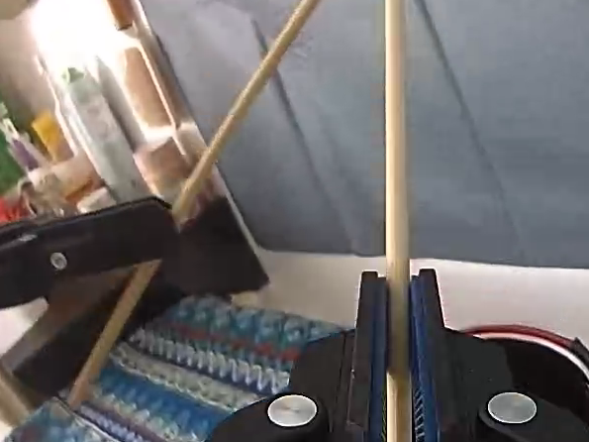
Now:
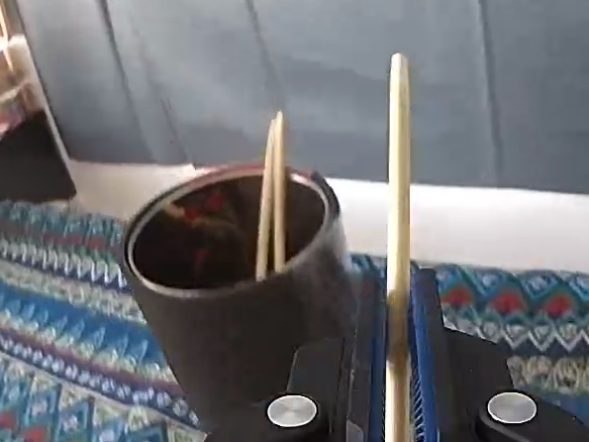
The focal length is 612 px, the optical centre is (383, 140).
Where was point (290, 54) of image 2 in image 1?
[504, 133]
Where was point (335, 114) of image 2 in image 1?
[563, 196]
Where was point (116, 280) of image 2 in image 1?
hidden
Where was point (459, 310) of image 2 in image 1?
out of view
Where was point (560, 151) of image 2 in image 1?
out of view
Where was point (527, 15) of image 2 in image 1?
out of view
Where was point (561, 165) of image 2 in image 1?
out of view
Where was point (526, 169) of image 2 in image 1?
out of view
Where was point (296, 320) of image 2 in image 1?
out of view
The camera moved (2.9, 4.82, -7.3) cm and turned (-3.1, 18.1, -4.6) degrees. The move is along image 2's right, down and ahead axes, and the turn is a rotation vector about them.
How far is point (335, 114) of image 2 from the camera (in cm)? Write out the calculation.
Same point in image 1: (563, 196)
Lens distortion: too large to triangulate
Depth by eye ≈ 55.3 cm
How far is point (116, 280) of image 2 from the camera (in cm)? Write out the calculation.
Same point in image 1: hidden, so can't triangulate
Depth by eye ≈ 50.0 cm
